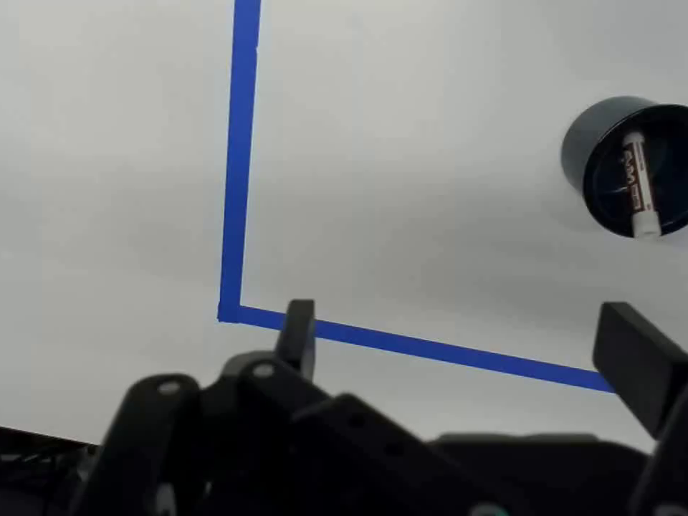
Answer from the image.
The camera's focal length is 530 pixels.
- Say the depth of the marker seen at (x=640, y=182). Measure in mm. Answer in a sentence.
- The marker seen at (x=640, y=182) sits 439 mm from the camera.
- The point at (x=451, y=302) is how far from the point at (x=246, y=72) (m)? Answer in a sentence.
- The estimated distance from the point at (x=451, y=302) to the point at (x=246, y=72) is 0.309 m.
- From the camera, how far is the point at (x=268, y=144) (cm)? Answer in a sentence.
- The z-distance from the camera to the point at (x=268, y=144) is 51.7 cm.
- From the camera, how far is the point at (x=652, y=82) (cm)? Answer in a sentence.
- The distance from the camera to the point at (x=652, y=82) is 44.7 cm.
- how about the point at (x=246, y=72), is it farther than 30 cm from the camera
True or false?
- True
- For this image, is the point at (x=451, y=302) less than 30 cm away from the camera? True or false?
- False
